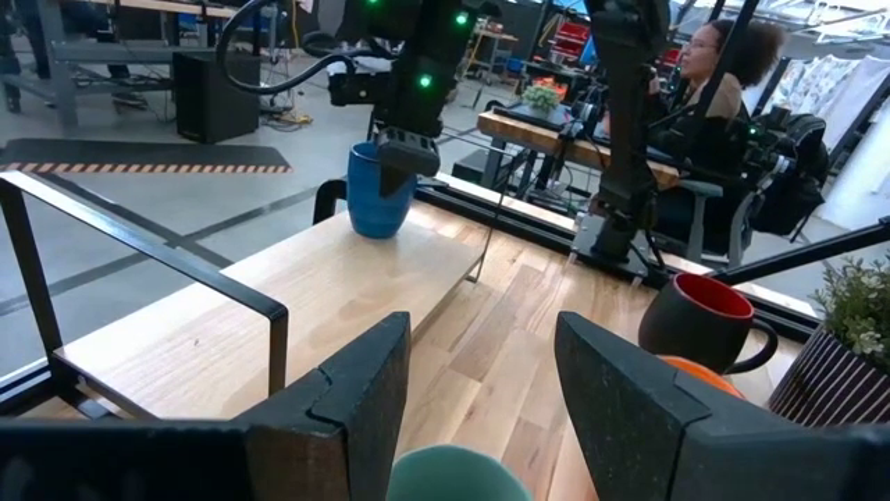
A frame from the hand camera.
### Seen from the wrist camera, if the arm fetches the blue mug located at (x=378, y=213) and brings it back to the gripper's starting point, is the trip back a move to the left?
no

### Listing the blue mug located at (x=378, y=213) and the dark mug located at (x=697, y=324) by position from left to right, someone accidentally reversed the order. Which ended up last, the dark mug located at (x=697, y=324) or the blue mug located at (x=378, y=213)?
the blue mug

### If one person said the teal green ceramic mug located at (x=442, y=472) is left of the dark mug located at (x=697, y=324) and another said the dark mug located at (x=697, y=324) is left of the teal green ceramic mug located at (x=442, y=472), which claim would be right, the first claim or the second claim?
the first claim

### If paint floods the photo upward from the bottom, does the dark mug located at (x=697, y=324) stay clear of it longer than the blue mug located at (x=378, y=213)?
no

